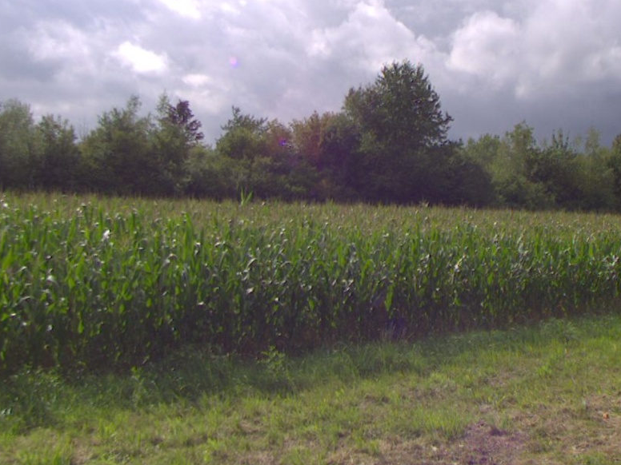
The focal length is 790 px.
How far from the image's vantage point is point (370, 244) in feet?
38.5

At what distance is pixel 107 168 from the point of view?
57.7m

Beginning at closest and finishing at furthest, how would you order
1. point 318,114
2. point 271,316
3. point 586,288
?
point 271,316
point 586,288
point 318,114

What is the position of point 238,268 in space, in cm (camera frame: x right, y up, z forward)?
(-86, -41, 959)

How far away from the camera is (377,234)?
1139 cm

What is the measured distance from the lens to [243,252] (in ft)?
37.1

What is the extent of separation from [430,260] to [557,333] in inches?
81.7

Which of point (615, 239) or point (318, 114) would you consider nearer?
point (615, 239)

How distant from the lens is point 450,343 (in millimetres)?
10353

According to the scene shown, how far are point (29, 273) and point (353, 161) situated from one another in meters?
56.7

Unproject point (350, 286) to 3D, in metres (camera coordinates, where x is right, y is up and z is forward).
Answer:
(0.57, -0.73, 11.23)

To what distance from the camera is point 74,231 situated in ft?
30.2

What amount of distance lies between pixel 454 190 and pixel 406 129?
6.48 m

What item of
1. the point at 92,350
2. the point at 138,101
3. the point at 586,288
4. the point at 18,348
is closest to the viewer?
the point at 18,348

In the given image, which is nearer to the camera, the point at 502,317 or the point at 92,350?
the point at 92,350

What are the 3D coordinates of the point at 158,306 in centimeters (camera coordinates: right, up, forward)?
(-169, -79, 894)

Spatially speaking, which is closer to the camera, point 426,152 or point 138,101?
point 426,152

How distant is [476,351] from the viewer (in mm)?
9968

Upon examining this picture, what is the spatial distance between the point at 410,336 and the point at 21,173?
49763mm

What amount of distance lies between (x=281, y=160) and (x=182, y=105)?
14.7 meters

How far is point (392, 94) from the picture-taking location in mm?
64481

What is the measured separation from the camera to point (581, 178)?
73.3 m

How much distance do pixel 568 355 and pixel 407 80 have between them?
56776 millimetres
